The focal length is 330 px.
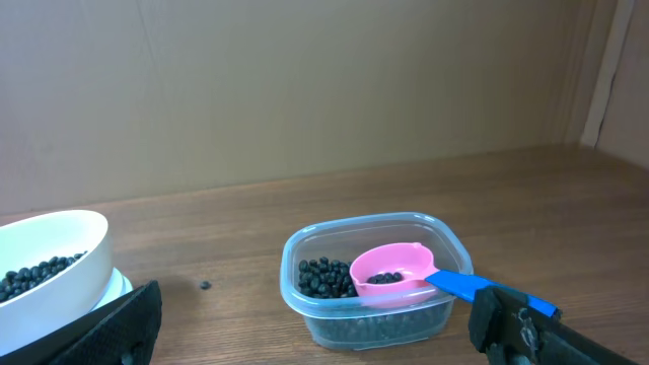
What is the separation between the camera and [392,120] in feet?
1.977

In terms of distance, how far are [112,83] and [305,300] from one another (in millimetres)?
520

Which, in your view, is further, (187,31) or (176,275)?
(187,31)

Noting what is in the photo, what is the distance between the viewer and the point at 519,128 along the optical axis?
623 millimetres

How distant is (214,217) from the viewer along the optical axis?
0.531m

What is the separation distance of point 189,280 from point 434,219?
0.960 ft

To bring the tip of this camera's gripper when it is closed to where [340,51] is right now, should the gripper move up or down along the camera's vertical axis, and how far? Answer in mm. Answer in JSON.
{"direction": "up", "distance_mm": 252}

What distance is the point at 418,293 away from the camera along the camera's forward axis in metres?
0.241

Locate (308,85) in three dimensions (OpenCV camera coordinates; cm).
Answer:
(-2.1, -16.6, 56.8)

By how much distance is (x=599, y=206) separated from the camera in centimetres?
43.7

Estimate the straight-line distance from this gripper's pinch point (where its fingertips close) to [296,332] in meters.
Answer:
0.242

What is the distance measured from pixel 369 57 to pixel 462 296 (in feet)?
1.458

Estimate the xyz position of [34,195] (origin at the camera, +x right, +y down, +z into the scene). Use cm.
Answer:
(-55.2, 2.6, 62.8)

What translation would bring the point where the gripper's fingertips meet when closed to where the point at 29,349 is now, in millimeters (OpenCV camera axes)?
(-52, -5, -36)

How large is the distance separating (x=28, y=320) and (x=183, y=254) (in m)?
0.200

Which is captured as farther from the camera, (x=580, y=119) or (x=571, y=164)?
(x=580, y=119)

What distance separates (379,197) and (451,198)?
0.109 meters

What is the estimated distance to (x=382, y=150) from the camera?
628 mm

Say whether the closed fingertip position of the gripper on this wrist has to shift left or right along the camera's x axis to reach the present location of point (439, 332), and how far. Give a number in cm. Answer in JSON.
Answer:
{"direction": "right", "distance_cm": 10.6}

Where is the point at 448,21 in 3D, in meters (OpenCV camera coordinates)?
(0.209, -0.262, 0.535)

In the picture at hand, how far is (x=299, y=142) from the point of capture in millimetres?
611

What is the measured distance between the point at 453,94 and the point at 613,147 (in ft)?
0.994

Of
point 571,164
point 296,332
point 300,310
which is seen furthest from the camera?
point 571,164

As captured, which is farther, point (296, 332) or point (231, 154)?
point (231, 154)

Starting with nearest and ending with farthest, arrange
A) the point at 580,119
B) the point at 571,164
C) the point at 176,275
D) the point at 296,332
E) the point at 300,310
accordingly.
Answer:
the point at 300,310 → the point at 296,332 → the point at 176,275 → the point at 571,164 → the point at 580,119

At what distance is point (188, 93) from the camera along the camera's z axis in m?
0.562

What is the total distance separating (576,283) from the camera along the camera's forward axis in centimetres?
32.3
